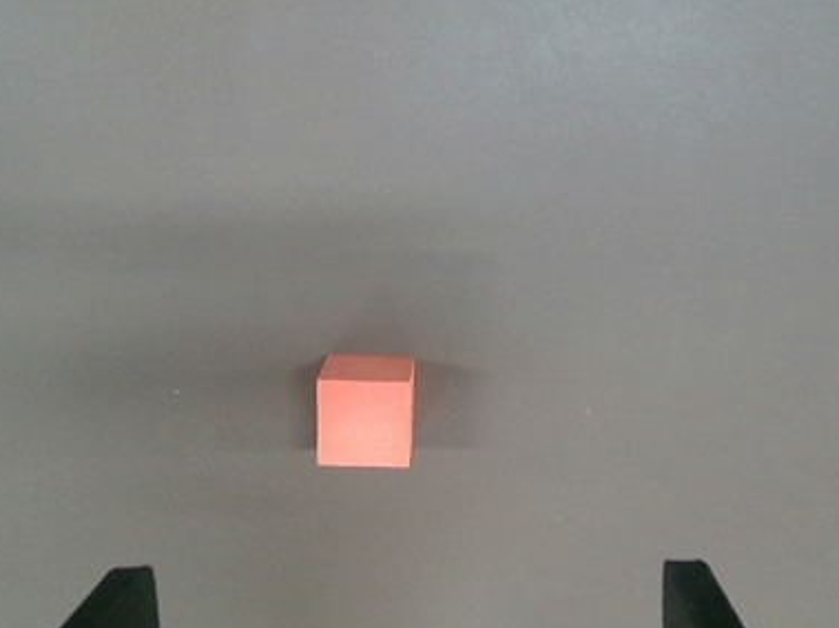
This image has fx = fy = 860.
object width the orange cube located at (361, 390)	62 millimetres
